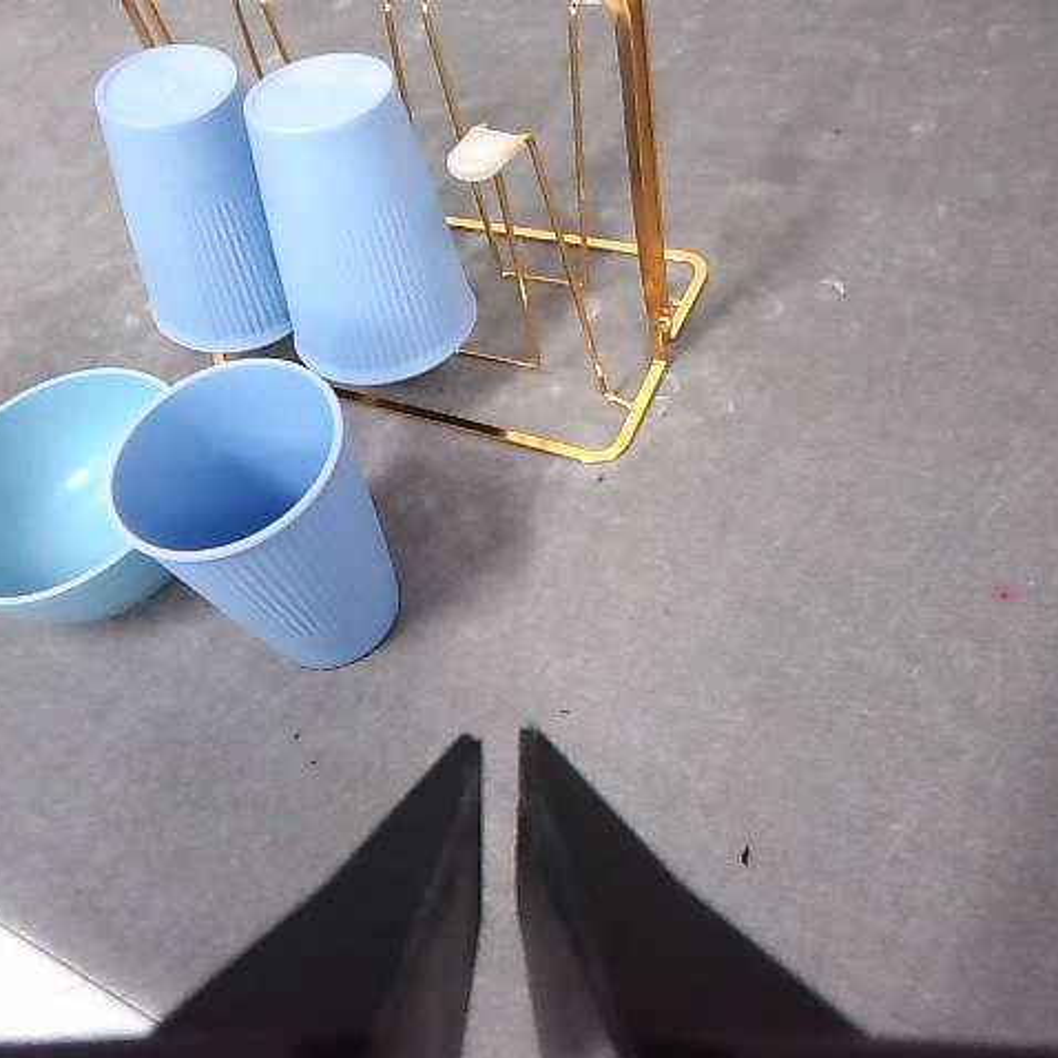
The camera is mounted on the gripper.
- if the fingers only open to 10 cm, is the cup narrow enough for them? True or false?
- true
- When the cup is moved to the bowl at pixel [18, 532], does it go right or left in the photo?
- left
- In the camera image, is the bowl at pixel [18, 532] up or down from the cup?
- down
